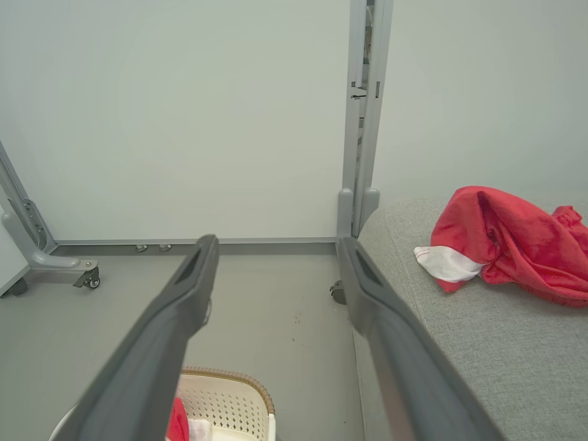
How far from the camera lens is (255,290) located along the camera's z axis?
833 mm

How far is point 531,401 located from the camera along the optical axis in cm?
24.3

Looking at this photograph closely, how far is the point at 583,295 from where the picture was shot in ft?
0.917

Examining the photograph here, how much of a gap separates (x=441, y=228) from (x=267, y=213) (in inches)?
22.02

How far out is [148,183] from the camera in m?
0.822

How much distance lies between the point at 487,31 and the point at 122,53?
2.606 feet

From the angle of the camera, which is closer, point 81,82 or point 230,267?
point 81,82

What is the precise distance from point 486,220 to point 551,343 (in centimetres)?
12.3

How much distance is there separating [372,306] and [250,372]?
2.076ft

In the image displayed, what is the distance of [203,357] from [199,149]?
1.672 feet

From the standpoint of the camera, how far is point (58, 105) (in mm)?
710

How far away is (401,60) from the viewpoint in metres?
0.667

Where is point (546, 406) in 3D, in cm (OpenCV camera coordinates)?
(19.3, 14.2, 23.7)

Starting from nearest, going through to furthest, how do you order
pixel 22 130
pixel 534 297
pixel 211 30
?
pixel 534 297 < pixel 211 30 < pixel 22 130

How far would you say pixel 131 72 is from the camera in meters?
0.673

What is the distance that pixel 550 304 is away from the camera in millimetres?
310

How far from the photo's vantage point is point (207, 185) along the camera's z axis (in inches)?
32.45

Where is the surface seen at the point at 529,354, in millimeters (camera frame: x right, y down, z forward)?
(203, 116, 272)

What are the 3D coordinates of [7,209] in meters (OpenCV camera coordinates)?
(-0.790, -0.029, 0.744)

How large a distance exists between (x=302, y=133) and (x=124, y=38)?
0.461 meters

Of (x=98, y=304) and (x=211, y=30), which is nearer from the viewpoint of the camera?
(x=211, y=30)

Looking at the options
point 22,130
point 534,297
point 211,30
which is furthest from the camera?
point 22,130

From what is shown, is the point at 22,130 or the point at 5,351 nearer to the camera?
the point at 5,351
